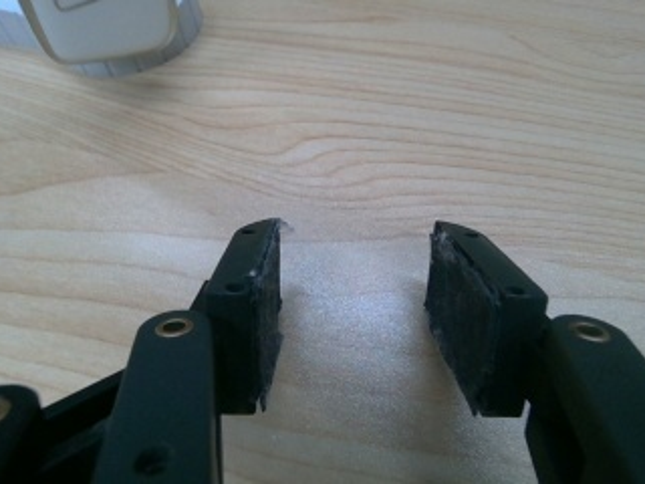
Measure how much further back the surface at (39, 55) is relative to the surface at (619, 202). Tell me briefly.
Close to 4.2 cm.
How far is it from the surface at (166, 359) over to the surface at (39, 55)? Tell me briefly.
About 16.5 cm, straight-line.
At what distance from the camera does the surface at (450, 283) appear? Answer in a sentence.
It's 8.5 cm away.
Taking the surface at (166, 359) as the closer one, how much farther is the surface at (627, 182)? Tell me briefly.
6.9 cm, approximately.
What's the camera depth reading for the surface at (551, 23)? Answer in a sentence.
It's about 17.0 cm away.
